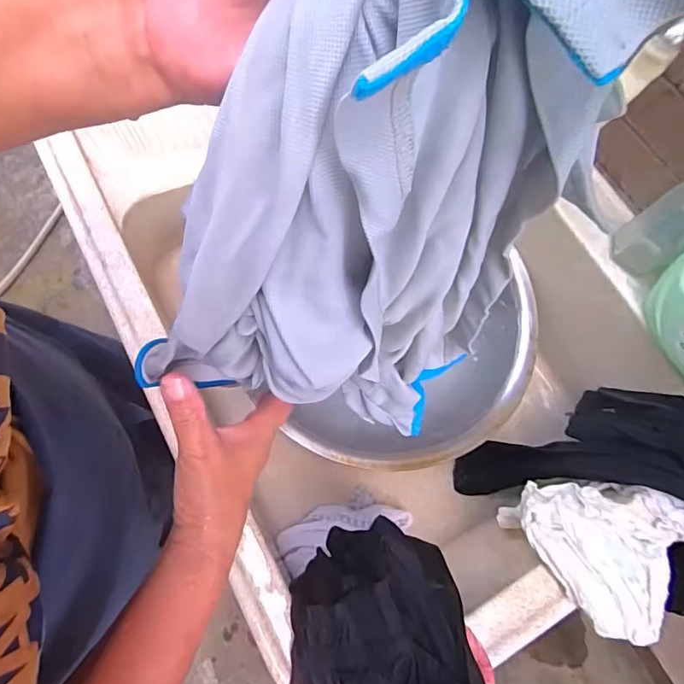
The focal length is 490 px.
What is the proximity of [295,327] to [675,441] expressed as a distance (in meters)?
0.489

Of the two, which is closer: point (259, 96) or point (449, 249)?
point (259, 96)

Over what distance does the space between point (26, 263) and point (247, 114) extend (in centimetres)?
126.1

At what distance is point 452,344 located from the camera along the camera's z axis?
0.367m

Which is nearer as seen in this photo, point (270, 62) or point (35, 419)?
point (270, 62)

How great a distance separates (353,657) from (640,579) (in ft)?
0.898

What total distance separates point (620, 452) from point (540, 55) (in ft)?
1.698

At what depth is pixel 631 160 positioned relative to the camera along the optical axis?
0.583 metres

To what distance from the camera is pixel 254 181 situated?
0.535 ft

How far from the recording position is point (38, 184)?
3.980 feet

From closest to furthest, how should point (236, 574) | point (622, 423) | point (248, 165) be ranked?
point (248, 165)
point (236, 574)
point (622, 423)

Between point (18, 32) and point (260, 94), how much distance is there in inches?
4.44

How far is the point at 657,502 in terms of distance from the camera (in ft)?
1.754

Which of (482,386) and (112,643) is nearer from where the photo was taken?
(112,643)

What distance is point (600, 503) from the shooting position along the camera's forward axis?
51.9cm

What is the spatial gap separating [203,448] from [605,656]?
1.195m

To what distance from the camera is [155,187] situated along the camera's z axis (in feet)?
1.794

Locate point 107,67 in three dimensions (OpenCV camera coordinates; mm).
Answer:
(-89, -103, 163)

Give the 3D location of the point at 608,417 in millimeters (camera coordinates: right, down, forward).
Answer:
(288, 79, 606)

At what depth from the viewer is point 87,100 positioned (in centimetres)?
17.7

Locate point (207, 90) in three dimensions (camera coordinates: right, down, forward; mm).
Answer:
(-52, -95, 170)

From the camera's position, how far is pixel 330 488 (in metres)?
0.664

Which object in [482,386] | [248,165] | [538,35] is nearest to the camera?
[538,35]
